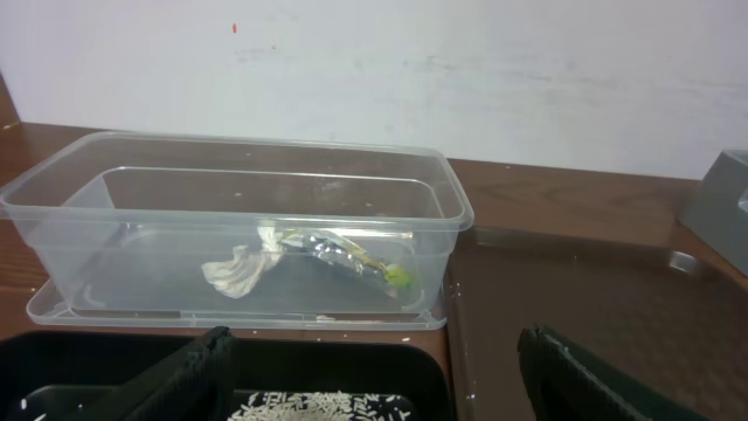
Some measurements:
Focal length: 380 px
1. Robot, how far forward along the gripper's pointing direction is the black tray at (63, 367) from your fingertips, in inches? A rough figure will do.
approximately 4 in
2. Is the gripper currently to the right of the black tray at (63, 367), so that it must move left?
yes
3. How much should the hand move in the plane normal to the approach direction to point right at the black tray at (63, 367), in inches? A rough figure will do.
left by 8 in, down by 5 in
